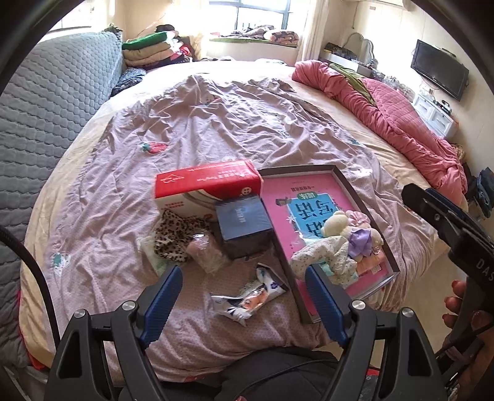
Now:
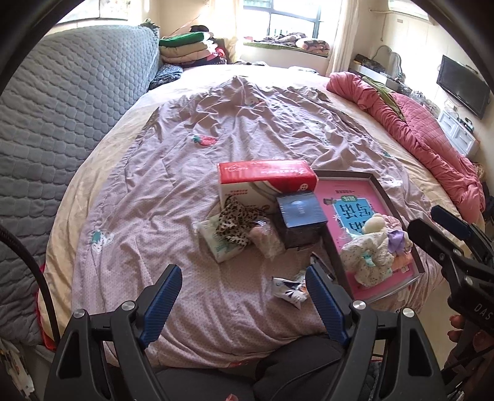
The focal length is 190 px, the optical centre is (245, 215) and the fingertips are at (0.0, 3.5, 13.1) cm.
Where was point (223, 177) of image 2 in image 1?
[157, 190]
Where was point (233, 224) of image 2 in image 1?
[170, 239]
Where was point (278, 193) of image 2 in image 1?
[217, 201]
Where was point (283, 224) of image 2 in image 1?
[221, 236]
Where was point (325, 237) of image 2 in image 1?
[276, 244]
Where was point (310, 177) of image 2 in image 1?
[253, 179]
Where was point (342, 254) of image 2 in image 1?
[293, 264]
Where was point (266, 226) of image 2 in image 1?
[203, 239]
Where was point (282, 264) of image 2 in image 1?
[228, 277]
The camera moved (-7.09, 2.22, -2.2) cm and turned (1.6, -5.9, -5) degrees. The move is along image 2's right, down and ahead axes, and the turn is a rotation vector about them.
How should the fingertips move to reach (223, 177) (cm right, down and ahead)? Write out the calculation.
Match in image 1: (157, 190)
Lens distortion: too large to triangulate
Depth by eye ≈ 31.9 cm
Right of the camera ≈ -3.7 cm
Down from the camera ≈ -6.6 cm
From the fingertips = (right, down, depth) - fingertips = (-3.7, -6.6, 31.9) - (0.0, 3.5, 13.1) = (-3.7, -10.1, 18.8) cm
Is that point where the fingertips would close? no
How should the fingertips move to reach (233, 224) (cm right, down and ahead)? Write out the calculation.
Match in image 1: (170, 239)
Lens distortion: too large to triangulate
Depth by eye ≈ 30.2 cm
Right of the camera ≈ -1.8 cm
Down from the camera ≈ 1.3 cm
From the fingertips = (right, down, depth) - fingertips = (-1.8, 1.3, 30.2) - (0.0, 3.5, 13.1) = (-1.8, -2.2, 17.1) cm
Is that point where the fingertips would close? no
